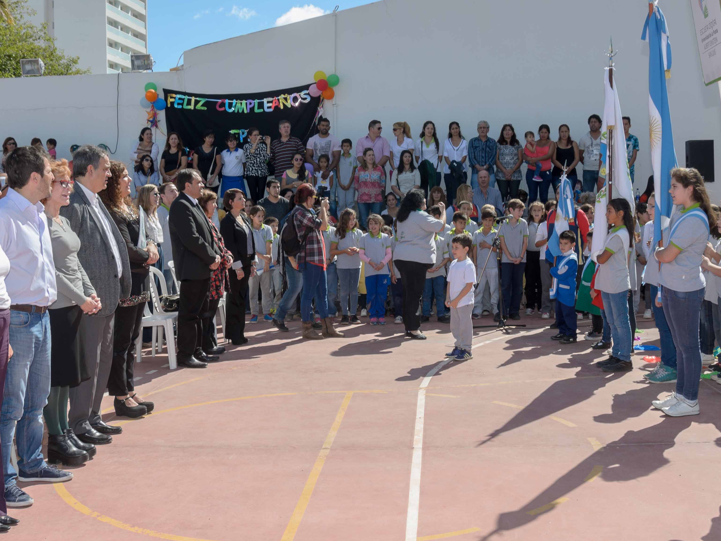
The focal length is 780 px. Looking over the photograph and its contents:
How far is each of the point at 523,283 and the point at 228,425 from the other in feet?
23.9

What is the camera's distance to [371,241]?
38.6ft

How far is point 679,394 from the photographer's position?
6.46 meters

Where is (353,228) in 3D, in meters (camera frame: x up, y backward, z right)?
(0.63, -11.55, -0.10)

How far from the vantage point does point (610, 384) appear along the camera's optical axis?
7.51m

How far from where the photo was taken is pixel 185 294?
324 inches

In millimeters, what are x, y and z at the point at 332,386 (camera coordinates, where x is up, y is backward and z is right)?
(-1126, -7654, -271)

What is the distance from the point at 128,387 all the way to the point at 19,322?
2.35 m

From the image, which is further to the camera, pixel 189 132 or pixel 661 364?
pixel 189 132

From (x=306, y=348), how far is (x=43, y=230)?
208 inches

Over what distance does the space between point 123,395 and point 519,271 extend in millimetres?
6815

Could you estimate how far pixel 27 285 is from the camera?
457 cm

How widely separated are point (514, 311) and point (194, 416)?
648 cm

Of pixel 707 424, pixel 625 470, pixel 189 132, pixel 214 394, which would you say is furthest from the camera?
pixel 189 132

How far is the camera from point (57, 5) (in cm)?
7709

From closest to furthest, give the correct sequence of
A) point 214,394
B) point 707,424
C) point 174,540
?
point 174,540
point 707,424
point 214,394

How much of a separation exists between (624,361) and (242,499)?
4792 millimetres

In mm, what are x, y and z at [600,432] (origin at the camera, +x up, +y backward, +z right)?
(-1237, -5981, 1846)

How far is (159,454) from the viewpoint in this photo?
5.74 metres

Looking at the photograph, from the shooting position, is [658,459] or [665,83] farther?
[665,83]

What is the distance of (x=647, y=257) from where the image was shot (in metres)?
9.24

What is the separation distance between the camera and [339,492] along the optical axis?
16.0ft

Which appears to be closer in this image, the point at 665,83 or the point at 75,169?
the point at 75,169
